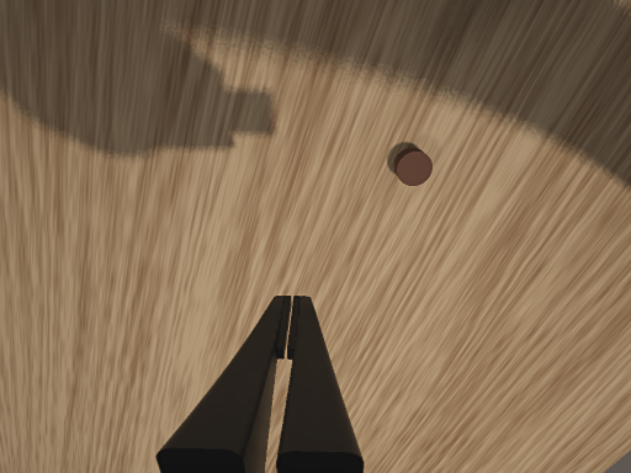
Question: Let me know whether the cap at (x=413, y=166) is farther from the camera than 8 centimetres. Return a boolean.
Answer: true

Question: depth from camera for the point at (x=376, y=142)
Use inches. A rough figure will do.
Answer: 8 inches

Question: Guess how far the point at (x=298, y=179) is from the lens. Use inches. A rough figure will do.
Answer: 9 inches

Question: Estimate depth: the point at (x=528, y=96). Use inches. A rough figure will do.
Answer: 8 inches

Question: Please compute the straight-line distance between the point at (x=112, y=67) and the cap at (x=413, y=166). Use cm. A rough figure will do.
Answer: 18 centimetres

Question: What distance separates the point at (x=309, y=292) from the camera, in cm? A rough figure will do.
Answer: 26 centimetres

